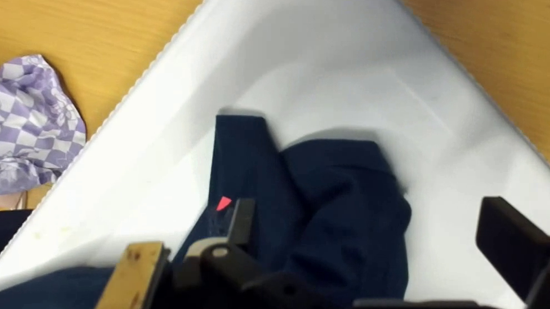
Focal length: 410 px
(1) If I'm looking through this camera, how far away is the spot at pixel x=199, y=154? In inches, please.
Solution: 8.9
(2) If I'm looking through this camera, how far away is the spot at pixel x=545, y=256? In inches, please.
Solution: 4.4
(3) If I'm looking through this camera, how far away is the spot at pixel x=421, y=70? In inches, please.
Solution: 7.4
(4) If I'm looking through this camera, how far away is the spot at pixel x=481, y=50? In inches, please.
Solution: 13.0
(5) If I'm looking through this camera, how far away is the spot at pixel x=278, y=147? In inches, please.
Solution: 8.6
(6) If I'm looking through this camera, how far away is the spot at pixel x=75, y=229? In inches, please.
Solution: 9.9
